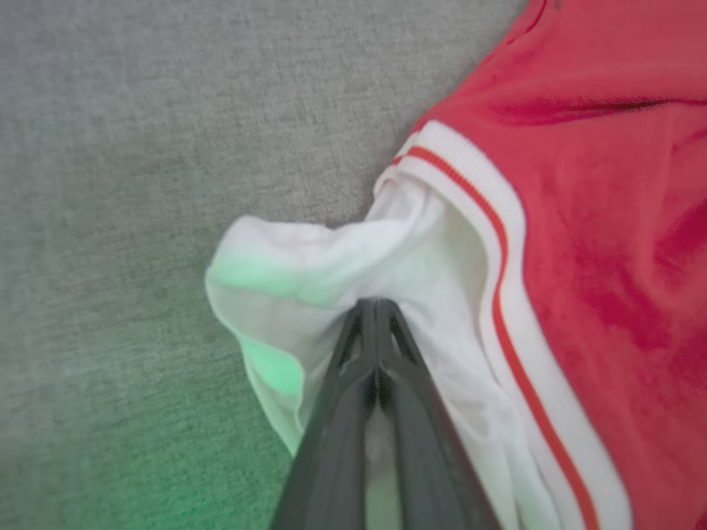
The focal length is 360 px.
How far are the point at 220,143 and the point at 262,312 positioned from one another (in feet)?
0.165

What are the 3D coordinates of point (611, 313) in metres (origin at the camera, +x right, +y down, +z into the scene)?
(0.074, 0.014, 0.099)

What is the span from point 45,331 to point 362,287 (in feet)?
0.259

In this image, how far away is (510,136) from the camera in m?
0.098

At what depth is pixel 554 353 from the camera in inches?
3.79

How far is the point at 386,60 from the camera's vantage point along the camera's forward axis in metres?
0.112

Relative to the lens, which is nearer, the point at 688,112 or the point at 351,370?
the point at 351,370

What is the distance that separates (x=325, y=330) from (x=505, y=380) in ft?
0.161

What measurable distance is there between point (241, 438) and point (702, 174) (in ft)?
0.512

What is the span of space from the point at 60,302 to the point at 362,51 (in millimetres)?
110

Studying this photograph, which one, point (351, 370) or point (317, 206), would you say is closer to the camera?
point (351, 370)

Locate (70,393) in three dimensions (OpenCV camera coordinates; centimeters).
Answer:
(-6.8, 3.1, 9.0)

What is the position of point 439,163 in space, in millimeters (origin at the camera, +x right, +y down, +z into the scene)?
(21, -25, 89)

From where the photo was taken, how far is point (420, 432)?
0.062 m

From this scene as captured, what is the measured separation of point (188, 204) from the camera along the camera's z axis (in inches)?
3.92

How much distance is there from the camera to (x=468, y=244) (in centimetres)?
9.3

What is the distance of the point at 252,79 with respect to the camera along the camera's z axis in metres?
0.108

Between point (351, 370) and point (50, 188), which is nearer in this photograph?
point (351, 370)

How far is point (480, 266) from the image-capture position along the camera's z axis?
0.305 ft

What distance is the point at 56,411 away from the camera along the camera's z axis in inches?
3.53

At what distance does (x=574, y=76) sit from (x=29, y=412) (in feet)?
0.563
